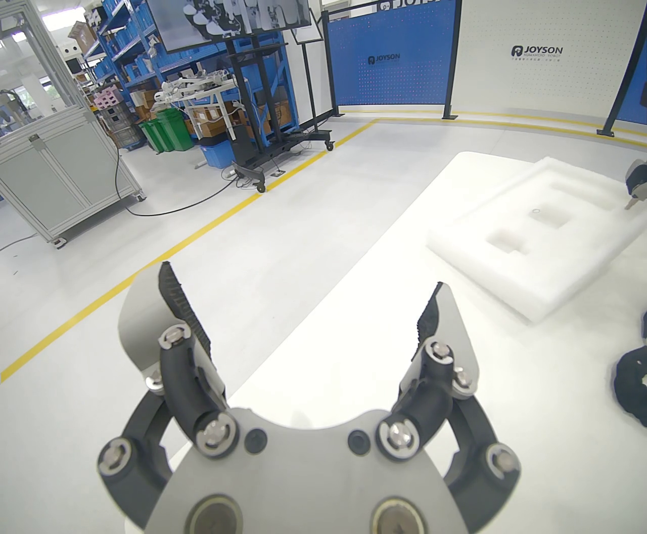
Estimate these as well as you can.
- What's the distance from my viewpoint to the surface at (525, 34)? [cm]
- About 179.7 cm.
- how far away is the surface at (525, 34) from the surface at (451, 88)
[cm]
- They're about 71.7 cm apart.
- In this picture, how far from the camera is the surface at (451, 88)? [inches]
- 94.6 in or so.
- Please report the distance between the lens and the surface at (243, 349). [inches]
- The depth is 40.7 in.
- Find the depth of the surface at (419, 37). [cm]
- Roughly 229.4 cm.
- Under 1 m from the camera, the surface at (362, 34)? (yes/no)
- no
